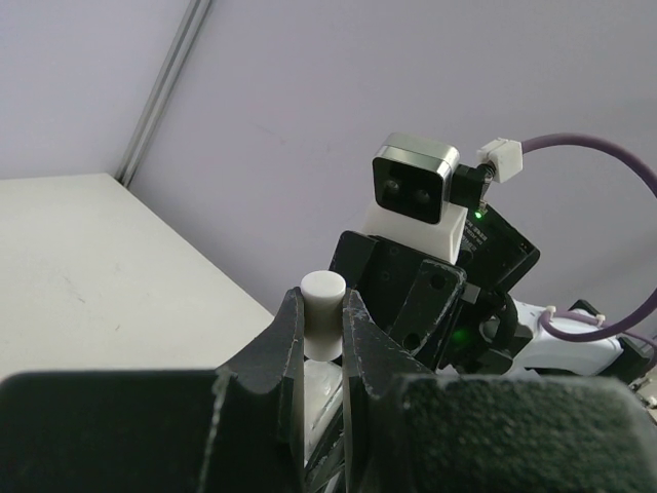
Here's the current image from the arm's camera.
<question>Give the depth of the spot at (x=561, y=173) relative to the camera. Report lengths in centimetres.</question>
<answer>66.7 cm</answer>
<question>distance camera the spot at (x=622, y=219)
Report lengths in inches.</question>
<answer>25.8 in</answer>
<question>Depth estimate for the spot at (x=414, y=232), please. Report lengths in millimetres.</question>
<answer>232 mm</answer>
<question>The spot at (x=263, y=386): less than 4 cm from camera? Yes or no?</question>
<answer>no</answer>
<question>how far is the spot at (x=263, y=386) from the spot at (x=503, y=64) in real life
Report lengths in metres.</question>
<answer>0.735 m</answer>
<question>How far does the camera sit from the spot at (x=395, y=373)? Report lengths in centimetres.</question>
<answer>7.7 cm</answer>
